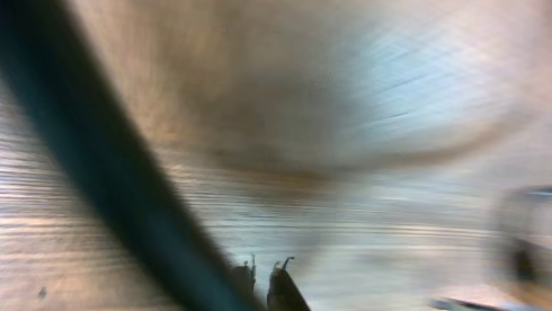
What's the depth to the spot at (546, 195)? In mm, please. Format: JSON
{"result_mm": 237}

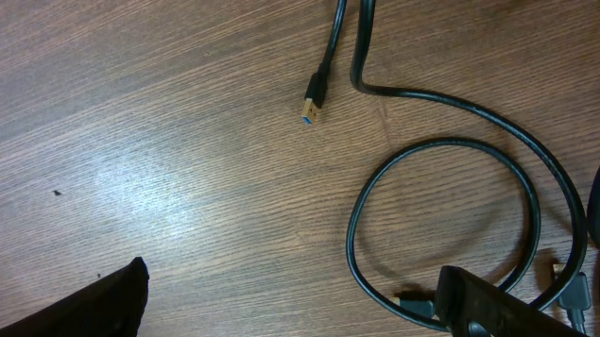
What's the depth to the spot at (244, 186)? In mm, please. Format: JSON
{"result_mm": 222}

